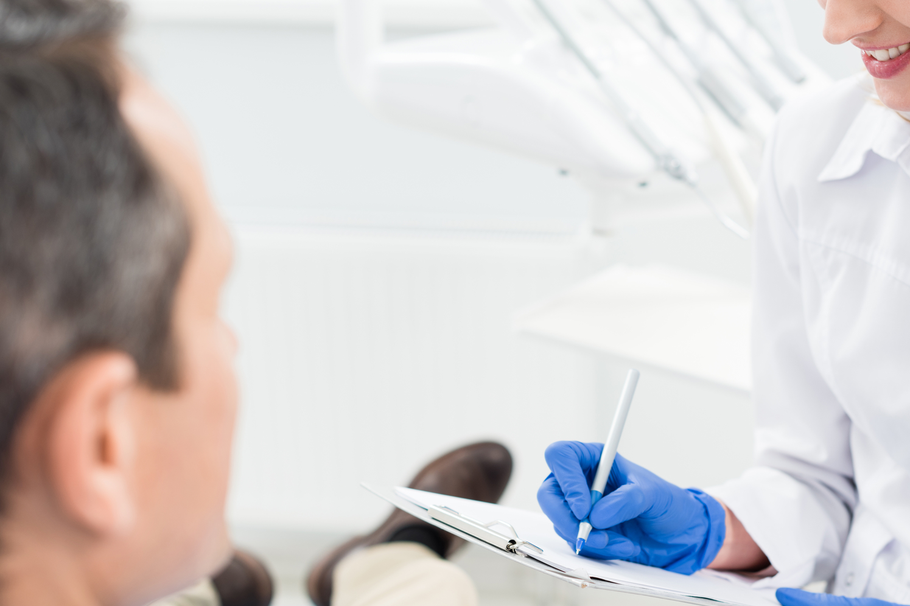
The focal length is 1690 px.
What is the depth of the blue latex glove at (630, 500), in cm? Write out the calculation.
Edge pixels: (545, 456), (724, 539)
True size ≈ 14.8 cm
Size in the image = √((724 - 545)² + (539 - 456)²) = 197 px
Distance = focal length × true size / size in the image = 1690 × 14.8 / 197 = 127.0 cm
